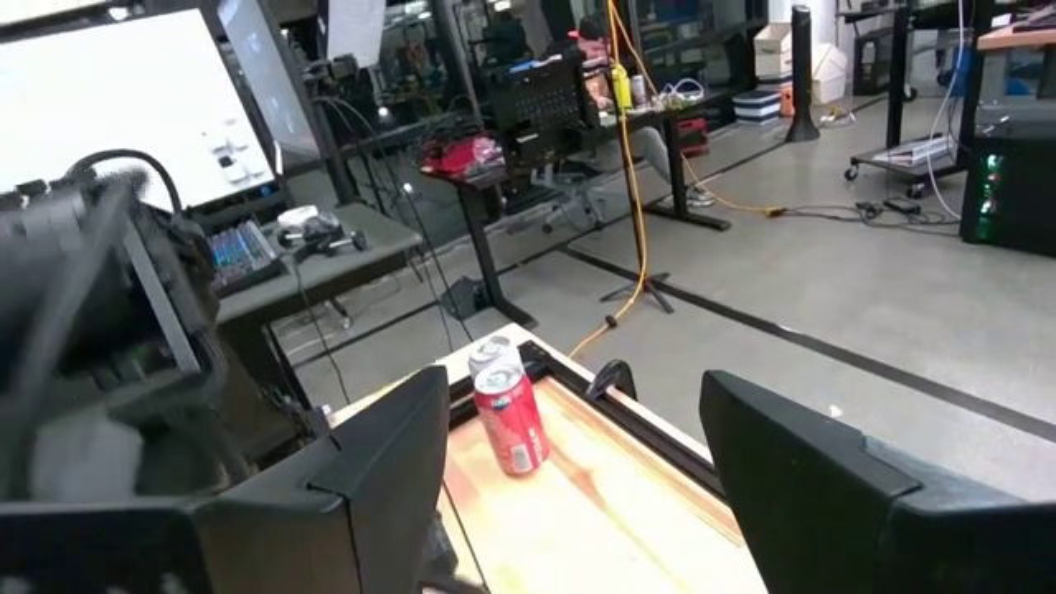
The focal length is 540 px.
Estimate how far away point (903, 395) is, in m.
1.741
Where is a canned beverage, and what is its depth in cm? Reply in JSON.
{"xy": [504, 396], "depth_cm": 58.1}
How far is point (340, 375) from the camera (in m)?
2.683
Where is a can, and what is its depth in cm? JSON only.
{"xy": [639, 91], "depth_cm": 311.7}
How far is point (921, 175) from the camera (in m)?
3.179
